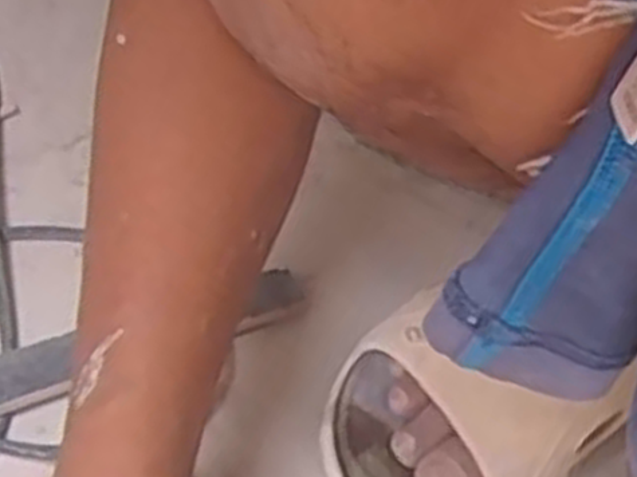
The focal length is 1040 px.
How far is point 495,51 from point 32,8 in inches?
21.88

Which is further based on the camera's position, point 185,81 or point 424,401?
point 424,401

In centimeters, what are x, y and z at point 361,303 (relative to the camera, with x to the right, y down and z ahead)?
(2.3, 3.5, 56.8)

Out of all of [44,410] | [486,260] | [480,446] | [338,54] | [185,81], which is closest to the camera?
[338,54]

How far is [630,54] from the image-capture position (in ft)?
0.649

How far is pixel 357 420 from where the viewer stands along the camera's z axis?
18.87 inches

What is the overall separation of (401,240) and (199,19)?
245 mm

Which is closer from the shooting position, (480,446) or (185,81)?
(185,81)

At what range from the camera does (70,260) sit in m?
0.570

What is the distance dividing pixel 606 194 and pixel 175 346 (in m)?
0.195

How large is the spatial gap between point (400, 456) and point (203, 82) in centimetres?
19.8

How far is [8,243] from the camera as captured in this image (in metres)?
0.575

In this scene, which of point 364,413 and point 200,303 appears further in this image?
point 364,413

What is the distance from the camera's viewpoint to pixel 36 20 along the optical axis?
0.698 meters

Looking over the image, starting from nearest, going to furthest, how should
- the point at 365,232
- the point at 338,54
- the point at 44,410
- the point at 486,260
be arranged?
the point at 338,54 < the point at 486,260 < the point at 44,410 < the point at 365,232

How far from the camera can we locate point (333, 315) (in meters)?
0.559

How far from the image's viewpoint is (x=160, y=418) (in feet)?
1.183

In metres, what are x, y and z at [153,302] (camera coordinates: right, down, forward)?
(-0.058, 0.022, 0.367)

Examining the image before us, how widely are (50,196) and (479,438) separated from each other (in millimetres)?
293

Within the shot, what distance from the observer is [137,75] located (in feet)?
1.248

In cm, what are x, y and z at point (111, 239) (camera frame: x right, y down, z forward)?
(-7.5, 0.0, 37.9)

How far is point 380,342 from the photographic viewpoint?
0.493 metres

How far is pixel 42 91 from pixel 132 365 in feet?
1.166
